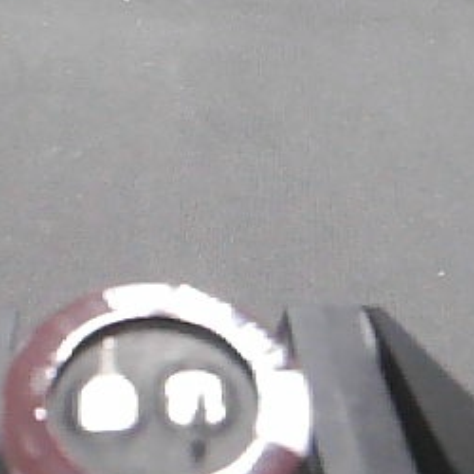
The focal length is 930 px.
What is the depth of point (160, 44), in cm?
76.8
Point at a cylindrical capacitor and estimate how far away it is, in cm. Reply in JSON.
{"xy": [156, 427], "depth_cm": 8.7}
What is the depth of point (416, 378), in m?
0.095
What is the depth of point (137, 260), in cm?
56.9
